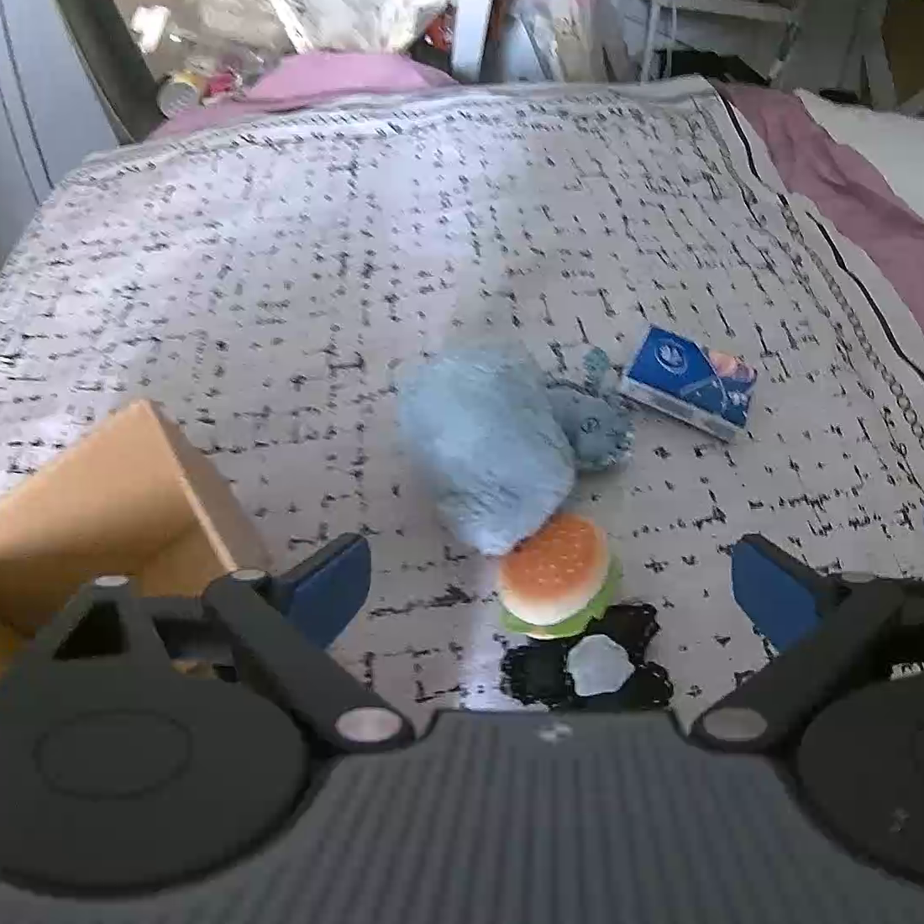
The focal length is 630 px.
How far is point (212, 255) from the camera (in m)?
0.44
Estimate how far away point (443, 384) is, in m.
0.26
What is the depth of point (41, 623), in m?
0.23
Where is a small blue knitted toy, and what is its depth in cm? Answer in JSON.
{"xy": [592, 421], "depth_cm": 32.3}
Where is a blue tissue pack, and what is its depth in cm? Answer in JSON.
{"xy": [689, 383], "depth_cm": 34.0}
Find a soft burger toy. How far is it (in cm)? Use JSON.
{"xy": [555, 576], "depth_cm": 25.4}
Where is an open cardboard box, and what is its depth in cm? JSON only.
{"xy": [97, 522], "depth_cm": 23.3}
